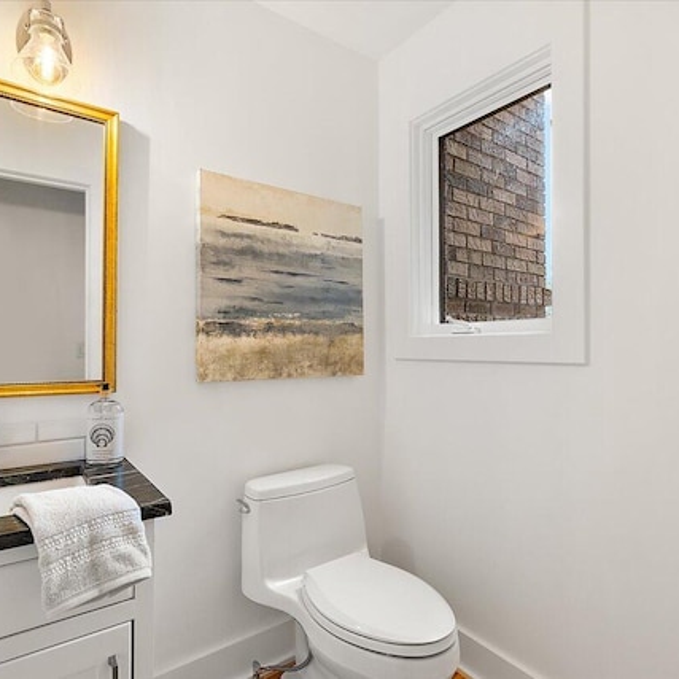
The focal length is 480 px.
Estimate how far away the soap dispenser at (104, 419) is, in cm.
132.5
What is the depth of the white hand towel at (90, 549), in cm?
87.5
